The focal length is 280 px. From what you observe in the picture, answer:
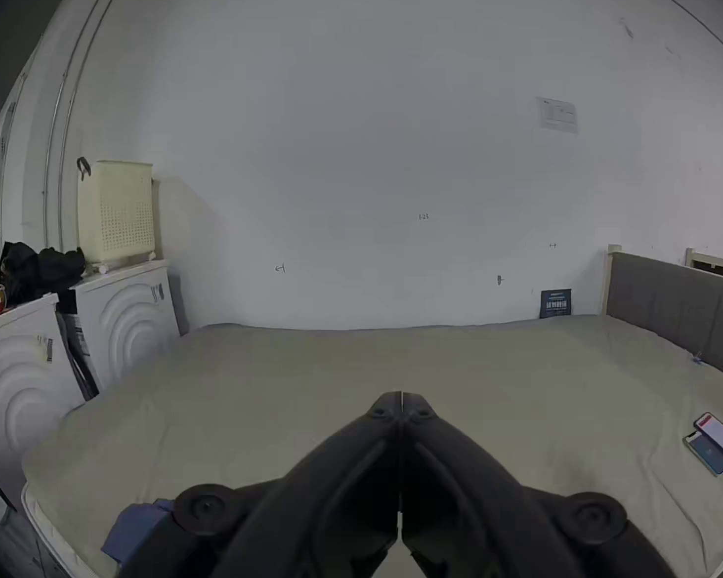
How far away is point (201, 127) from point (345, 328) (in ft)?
4.027

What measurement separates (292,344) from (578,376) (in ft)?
3.207

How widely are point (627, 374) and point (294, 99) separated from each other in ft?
5.318

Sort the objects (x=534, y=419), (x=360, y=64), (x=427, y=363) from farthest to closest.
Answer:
1. (x=360, y=64)
2. (x=427, y=363)
3. (x=534, y=419)

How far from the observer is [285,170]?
1129 millimetres

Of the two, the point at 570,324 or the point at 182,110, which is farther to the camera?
the point at 182,110

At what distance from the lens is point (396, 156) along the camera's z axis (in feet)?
3.485

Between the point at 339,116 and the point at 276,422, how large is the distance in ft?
3.708

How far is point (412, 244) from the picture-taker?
1.137 meters

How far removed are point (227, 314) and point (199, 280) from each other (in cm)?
23.0

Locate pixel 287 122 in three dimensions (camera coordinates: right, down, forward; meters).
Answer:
(-0.348, -0.720, 1.077)

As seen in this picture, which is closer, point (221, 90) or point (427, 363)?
point (427, 363)

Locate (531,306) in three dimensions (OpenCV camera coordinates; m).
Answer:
(0.780, 0.088, 1.133)

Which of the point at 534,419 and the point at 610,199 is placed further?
the point at 610,199

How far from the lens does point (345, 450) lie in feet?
0.251

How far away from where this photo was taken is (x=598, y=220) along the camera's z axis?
0.992m

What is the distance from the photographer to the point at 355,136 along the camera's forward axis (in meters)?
1.062

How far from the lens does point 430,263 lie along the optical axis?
114.6 cm

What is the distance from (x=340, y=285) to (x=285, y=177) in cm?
53.1

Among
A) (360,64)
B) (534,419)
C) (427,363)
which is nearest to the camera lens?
(534,419)

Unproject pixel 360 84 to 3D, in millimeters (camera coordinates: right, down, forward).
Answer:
(-38, -874, 1001)

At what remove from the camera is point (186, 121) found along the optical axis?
44.02 inches

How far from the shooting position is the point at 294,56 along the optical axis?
3.241 ft
